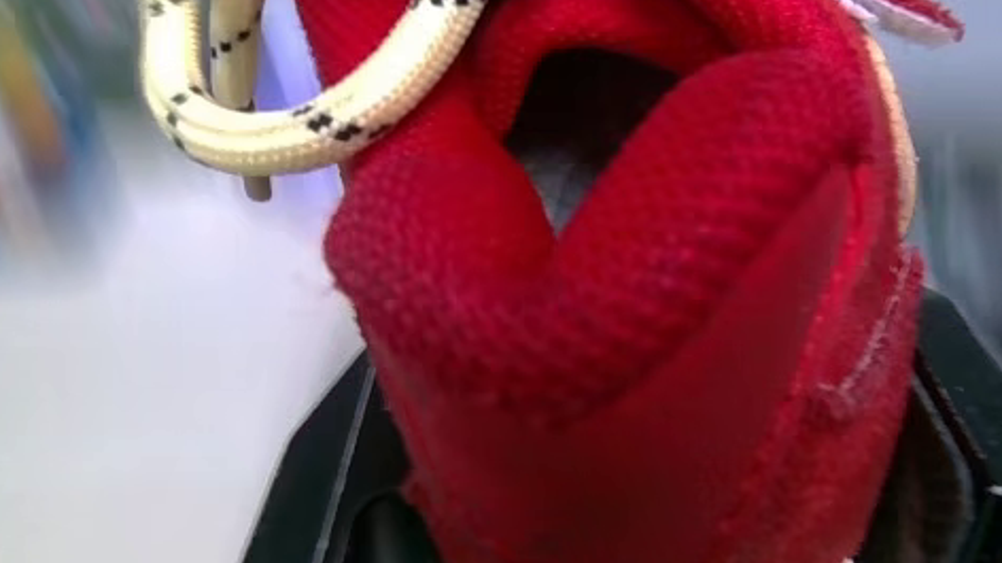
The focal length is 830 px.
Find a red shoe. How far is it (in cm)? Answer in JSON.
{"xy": [750, 249], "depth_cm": 5.3}
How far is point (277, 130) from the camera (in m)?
0.063
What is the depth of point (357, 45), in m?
0.064
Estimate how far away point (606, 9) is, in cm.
7.0
